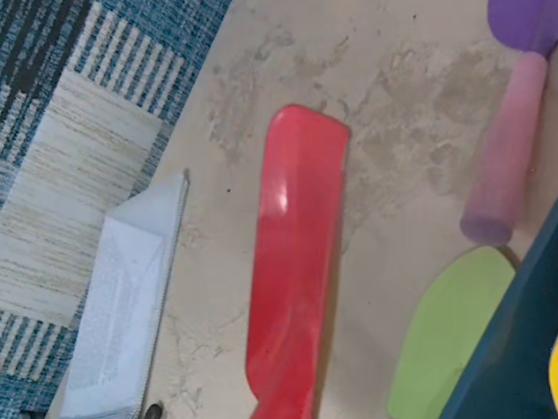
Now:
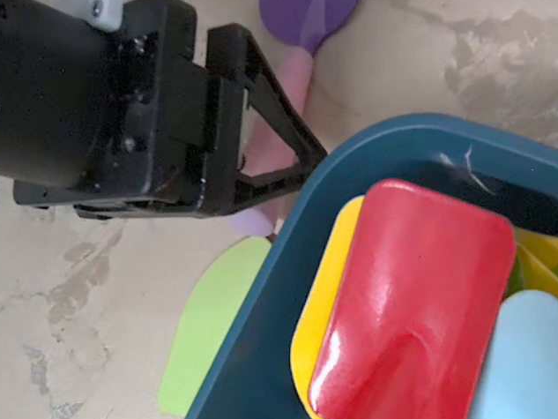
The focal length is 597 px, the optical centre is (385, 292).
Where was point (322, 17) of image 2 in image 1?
[557, 19]
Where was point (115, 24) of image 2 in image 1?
moved
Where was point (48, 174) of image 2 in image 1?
moved
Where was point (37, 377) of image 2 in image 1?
hidden
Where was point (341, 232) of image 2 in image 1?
out of view
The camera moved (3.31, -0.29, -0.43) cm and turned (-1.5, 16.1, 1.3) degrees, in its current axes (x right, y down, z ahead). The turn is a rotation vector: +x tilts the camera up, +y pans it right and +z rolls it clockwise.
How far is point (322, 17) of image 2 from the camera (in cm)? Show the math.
Match in image 1: (557, 19)
Lens distortion: small, but non-square pixels can throw off triangulation
Estimated depth ≈ 34.0 cm
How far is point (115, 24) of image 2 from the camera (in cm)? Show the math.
Match in image 1: it moved, so can't triangulate
Estimated depth ≈ 21.6 cm
